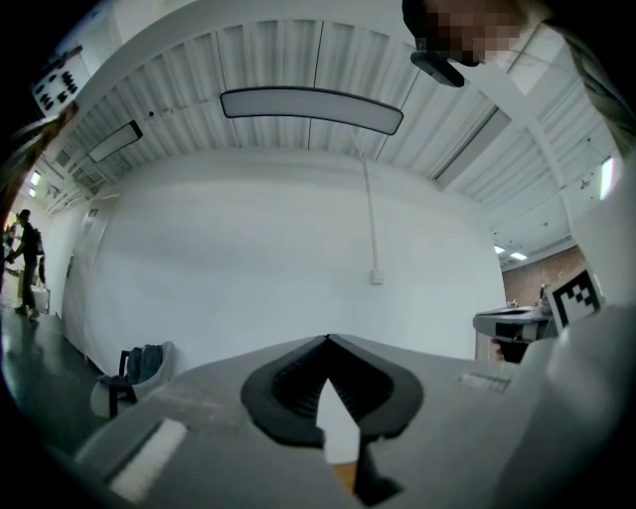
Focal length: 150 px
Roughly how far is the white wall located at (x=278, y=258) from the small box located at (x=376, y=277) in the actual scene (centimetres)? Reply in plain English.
Between the white wall located at (x=278, y=258) and the small box located at (x=376, y=277), the distance is 64.1 cm.

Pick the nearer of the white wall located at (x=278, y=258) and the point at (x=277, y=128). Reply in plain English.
Of the white wall located at (x=278, y=258) and the point at (x=277, y=128), nearest the camera position is the white wall located at (x=278, y=258).

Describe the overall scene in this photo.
This is a wide, fisheye view of an indoor space with a white wall, a pale ceiling and long light fixtures. A black gripper on a grey body fills the bottom of the view, and a person stands in the distance on the left. Part of another person's head, with the face blurred out, shows at the top right.

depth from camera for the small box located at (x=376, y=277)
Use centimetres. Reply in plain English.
The range from the camera to the small box located at (x=376, y=277) is 94.0 cm.

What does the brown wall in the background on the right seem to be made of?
It looks like it is made of brick.

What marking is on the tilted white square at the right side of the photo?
It has a blocky black-and-white pattern, like a printed fiducial marker.

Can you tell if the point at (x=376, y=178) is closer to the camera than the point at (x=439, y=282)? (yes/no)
no

